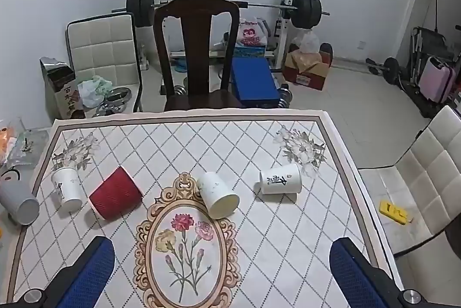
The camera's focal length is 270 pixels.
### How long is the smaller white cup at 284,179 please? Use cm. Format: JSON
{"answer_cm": 9.5}

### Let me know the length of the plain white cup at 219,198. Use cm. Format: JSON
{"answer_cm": 10.3}

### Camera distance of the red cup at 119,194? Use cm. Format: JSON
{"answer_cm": 53.4}

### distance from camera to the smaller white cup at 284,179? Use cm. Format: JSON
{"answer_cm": 58.4}

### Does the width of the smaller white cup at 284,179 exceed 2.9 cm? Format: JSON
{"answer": true}

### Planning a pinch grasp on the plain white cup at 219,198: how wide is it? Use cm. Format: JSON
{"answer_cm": 6.0}

